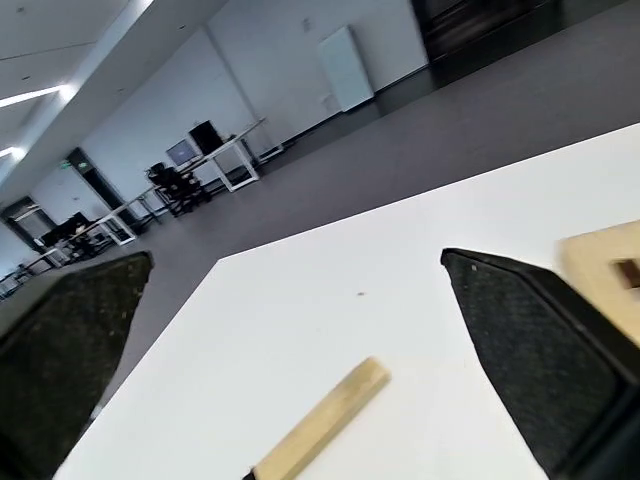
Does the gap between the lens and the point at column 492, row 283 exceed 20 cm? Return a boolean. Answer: False
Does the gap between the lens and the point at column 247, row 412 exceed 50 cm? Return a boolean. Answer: False
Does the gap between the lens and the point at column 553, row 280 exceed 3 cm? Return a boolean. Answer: True
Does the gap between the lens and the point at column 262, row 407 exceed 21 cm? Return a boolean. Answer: True
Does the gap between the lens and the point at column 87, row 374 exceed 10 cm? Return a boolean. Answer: False
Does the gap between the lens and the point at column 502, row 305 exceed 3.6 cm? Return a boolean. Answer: True
